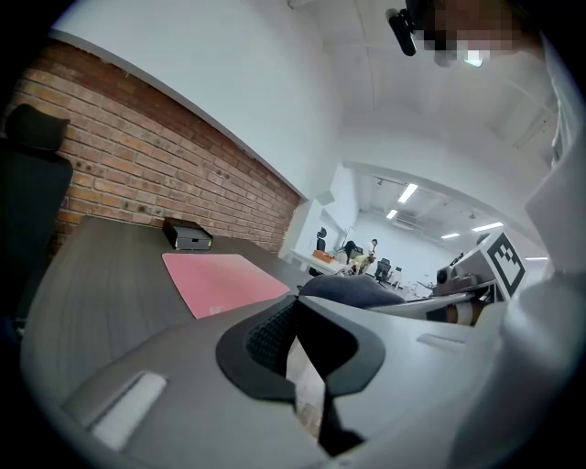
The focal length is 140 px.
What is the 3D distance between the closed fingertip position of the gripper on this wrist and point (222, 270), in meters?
0.56

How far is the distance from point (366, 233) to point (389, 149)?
402.4 cm

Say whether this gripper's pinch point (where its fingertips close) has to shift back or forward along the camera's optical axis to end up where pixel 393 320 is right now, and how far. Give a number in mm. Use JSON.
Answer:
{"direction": "back", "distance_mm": 56}

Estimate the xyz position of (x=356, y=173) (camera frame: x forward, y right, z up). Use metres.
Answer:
(3.353, 1.645, 1.507)

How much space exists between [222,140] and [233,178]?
275mm

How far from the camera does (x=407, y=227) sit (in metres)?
4.32

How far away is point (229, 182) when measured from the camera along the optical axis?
36.53 inches

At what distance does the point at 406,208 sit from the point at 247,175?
514.1 cm

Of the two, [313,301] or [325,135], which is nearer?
[313,301]

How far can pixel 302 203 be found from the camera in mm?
1821

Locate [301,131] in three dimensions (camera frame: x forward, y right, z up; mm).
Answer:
(1183, 67, 966)

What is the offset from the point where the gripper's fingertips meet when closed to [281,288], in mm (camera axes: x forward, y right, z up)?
(514, -71, -222)

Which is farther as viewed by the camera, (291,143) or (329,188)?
(329,188)

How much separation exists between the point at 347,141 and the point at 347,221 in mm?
2613

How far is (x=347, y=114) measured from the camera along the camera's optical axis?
5.852 feet

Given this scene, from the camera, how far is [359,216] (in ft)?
16.97

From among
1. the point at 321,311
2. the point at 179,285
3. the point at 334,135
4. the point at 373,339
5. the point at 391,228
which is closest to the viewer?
the point at 373,339

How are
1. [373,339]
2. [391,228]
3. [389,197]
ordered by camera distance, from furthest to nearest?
[391,228] → [389,197] → [373,339]

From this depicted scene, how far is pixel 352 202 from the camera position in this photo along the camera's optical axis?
12.316ft

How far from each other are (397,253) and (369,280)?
18.622 ft

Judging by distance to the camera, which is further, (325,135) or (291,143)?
(325,135)

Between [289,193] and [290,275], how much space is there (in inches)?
41.59

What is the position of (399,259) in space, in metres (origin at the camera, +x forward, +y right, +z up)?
(4.289, 3.830, -1.086)

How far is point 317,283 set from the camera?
14.5 cm

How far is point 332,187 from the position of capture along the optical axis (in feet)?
5.72

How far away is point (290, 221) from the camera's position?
1.84 metres

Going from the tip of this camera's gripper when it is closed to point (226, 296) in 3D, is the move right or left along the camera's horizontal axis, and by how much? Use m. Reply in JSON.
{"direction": "left", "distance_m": 0.232}
